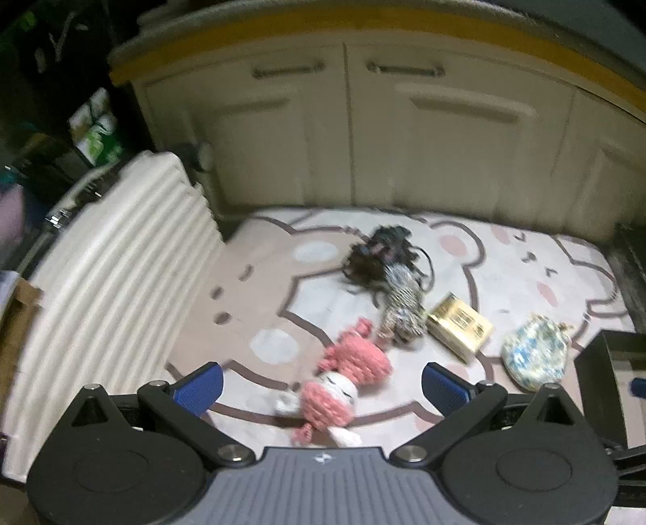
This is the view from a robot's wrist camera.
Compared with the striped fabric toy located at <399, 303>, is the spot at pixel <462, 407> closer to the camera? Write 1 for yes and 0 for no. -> 1
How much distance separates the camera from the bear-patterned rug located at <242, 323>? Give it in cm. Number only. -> 36.7
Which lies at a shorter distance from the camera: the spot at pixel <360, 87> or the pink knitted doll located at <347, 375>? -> pink knitted doll located at <347, 375>
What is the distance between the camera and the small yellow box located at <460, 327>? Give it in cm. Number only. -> 31.3
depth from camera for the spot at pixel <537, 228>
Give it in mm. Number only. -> 456
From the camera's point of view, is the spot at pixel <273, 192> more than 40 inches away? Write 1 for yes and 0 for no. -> 0
